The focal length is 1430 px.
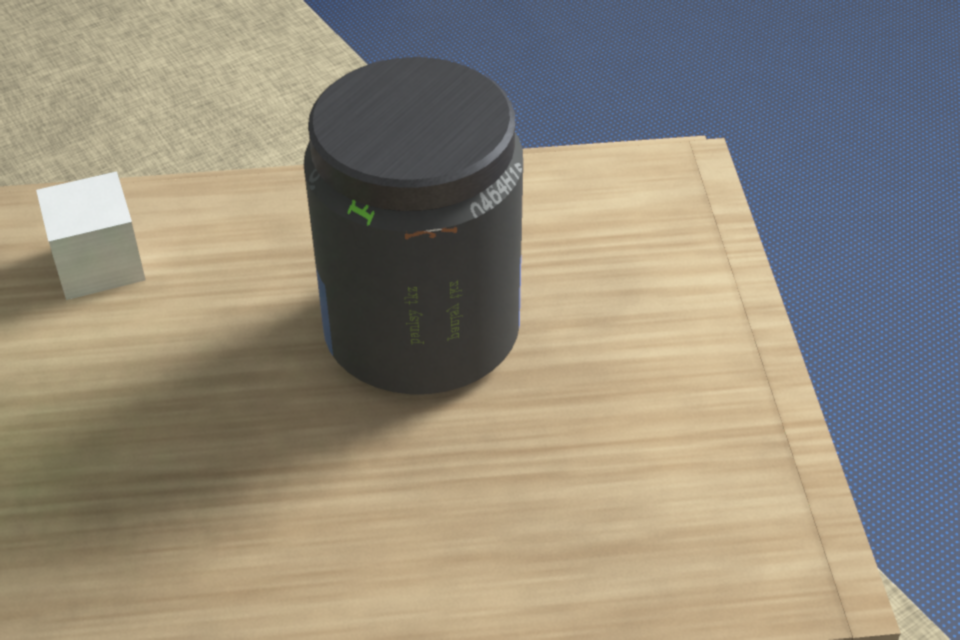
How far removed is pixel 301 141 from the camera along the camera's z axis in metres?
1.185

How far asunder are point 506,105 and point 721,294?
0.150 meters

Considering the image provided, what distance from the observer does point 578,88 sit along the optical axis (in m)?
2.588

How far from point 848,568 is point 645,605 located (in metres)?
0.077

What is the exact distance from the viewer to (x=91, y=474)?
1.837ft

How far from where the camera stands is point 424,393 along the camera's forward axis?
0.580m

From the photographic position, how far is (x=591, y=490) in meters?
0.553

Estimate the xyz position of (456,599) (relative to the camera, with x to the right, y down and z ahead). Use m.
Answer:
(-0.009, 0.101, 0.519)

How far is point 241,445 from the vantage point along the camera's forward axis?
1.869ft

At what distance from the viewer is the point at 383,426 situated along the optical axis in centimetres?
57.6

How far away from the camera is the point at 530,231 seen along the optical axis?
2.152 ft

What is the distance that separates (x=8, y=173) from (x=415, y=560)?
0.751 metres

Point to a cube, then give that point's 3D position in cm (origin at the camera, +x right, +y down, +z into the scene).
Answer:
(91, 235), at (-16.5, -3.6, 60.7)

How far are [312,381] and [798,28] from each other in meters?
2.299

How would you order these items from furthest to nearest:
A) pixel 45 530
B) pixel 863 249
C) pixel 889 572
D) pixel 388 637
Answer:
pixel 863 249
pixel 889 572
pixel 45 530
pixel 388 637

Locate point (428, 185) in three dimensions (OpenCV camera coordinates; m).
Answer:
(-0.018, -0.047, 0.505)

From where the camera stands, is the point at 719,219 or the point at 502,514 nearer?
the point at 502,514

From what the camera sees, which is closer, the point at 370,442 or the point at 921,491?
the point at 370,442
